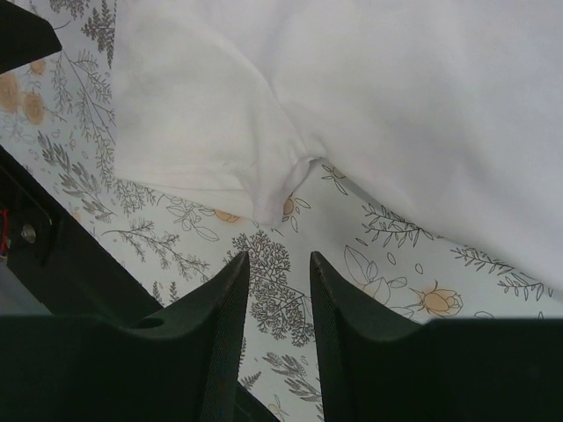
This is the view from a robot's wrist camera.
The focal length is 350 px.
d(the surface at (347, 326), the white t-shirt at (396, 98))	14.1 cm
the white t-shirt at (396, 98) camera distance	17.6 cm
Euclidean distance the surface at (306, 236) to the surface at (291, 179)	3.6 cm
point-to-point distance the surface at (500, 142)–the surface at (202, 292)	15.1 cm
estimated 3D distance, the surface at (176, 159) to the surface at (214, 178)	3.4 cm
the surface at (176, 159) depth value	24.5 cm
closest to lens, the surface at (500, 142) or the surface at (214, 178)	the surface at (500, 142)
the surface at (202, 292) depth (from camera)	9.7 cm
